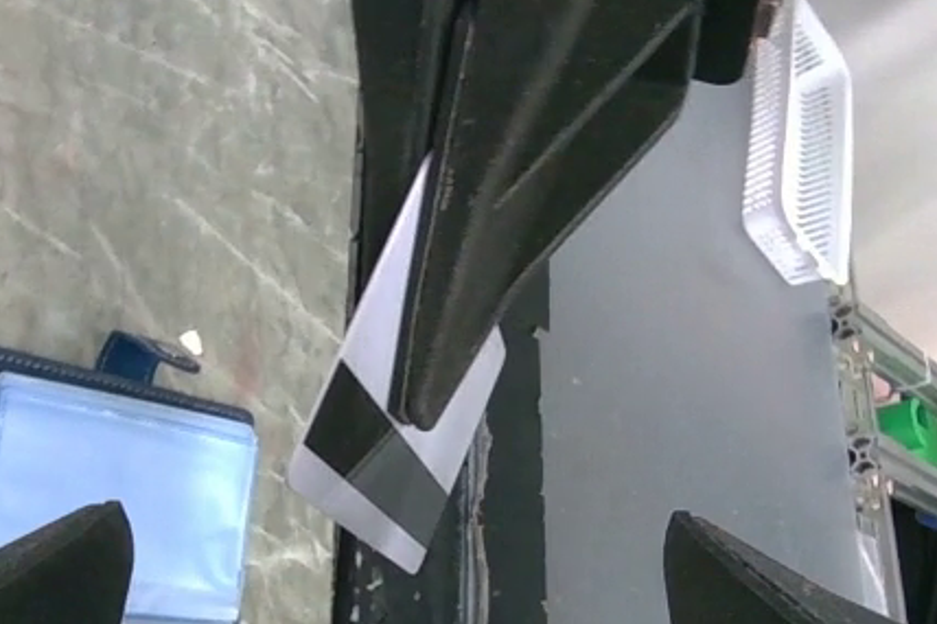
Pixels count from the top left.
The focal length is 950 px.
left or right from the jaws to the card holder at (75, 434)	left
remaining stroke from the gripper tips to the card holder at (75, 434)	10.7 centimeters
